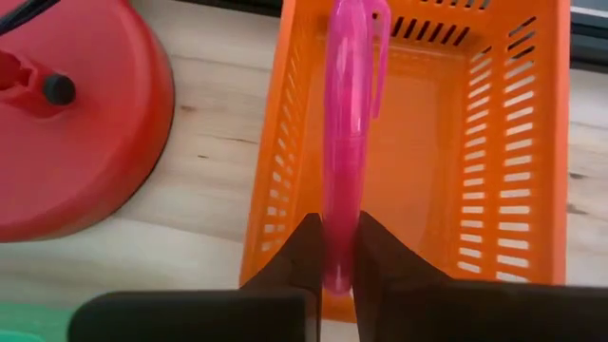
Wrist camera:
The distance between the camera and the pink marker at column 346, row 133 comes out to 0.081 metres.
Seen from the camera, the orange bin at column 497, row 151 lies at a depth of 0.142 metres.
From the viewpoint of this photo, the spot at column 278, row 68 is 0.119 metres away.
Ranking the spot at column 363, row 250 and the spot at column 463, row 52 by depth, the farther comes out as the spot at column 463, row 52.
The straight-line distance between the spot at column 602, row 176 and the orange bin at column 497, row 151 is 0.086 metres.
